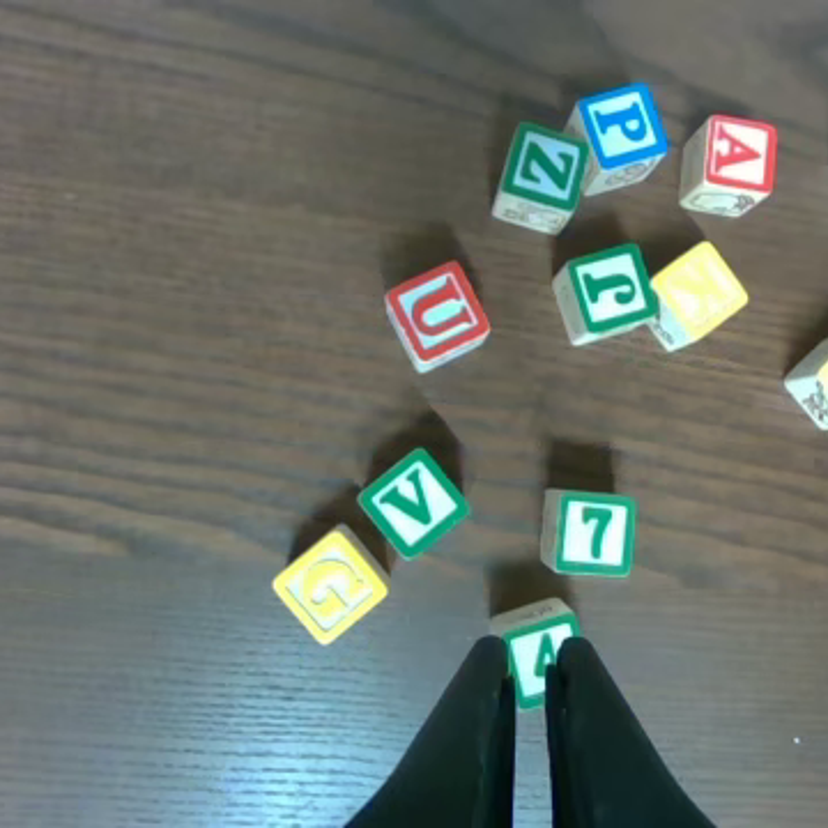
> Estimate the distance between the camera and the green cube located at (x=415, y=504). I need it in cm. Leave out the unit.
27.1
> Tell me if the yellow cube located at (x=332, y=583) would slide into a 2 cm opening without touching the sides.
No.
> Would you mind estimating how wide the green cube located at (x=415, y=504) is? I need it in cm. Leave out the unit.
3.0
